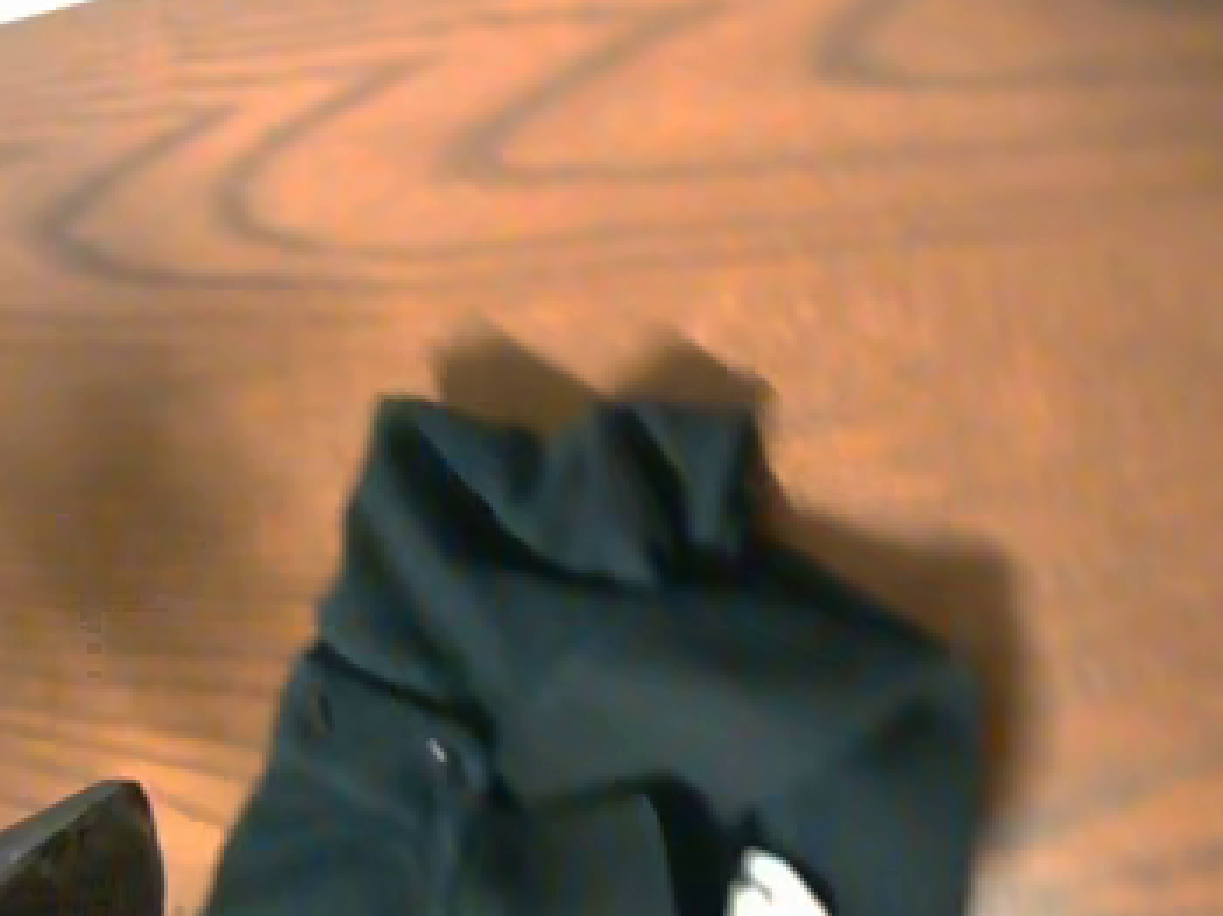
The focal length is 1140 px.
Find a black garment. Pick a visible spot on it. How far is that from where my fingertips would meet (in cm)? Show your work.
Where the fingertips would meet: pixel (713, 883), depth ≈ 9.5 cm
Black garment: pixel (606, 700), depth ≈ 29.5 cm
Forward = object depth - fingertip depth = 29.5 - 9.5 = 20.0 cm
Right of the fingertips ≈ -2.8 cm
Down from the fingertips ≈ 2.6 cm
Straight-line distance = √(forward² + right² + down²) = √(20.0² + (-2.8)² + 2.6²) = 20.4 cm
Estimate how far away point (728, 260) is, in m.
0.364
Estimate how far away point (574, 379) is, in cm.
37.6
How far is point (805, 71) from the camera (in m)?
0.364
